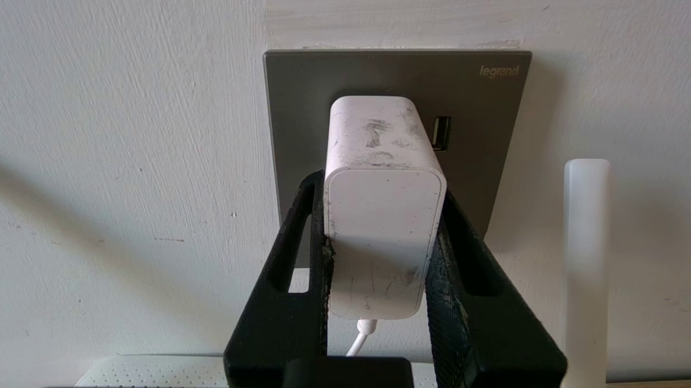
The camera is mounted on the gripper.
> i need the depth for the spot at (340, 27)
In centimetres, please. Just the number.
11.9
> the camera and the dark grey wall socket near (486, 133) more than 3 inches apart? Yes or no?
yes
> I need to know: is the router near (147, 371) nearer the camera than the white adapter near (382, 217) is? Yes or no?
no
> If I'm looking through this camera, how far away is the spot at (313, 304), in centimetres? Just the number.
7.7
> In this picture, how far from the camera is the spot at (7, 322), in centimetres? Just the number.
17.7
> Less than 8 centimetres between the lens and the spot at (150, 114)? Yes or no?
no
